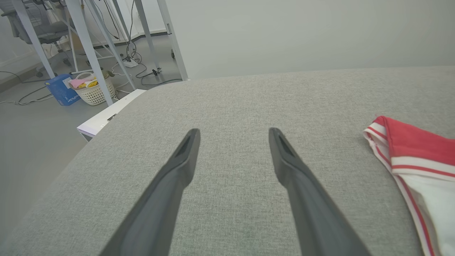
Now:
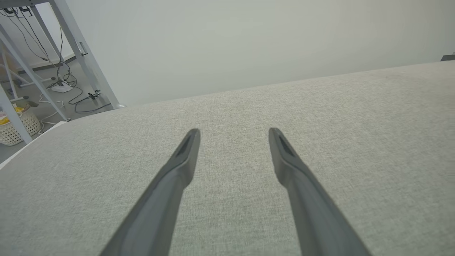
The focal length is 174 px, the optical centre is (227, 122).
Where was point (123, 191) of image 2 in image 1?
[223, 125]
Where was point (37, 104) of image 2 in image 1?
[113, 74]
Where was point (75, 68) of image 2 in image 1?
[140, 47]
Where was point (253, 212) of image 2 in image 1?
[318, 144]
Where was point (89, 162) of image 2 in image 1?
[192, 108]
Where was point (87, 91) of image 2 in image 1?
[150, 68]
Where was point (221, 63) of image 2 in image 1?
[282, 48]
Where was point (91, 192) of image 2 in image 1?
[201, 124]
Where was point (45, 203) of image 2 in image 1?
[169, 128]
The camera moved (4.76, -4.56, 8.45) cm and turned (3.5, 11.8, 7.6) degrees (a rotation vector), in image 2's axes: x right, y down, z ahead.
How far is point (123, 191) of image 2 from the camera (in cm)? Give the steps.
Match in image 1: (223, 125)
Lens distortion: small
Corrected for the turn = (223, 125) rotated by (-3.5, -11.8, -7.6) degrees = (188, 139)
Parallax in x = 188 - 123 = 65 px
Pixels from centre = 188 - 227 = -39 px
Depth = (focal length · move right - pixels from centre · move ahead) / parallax = (174 · 4.76 - (-39) · 8.45) / 65 = (828.24 - (-329.55)) / 65 = 1157.79 / 65 = 17.8 cm
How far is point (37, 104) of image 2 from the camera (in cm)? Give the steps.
Match in image 1: (113, 74)
Lens distortion: too large to triangulate
Depth by eye ≈ 107.9 cm
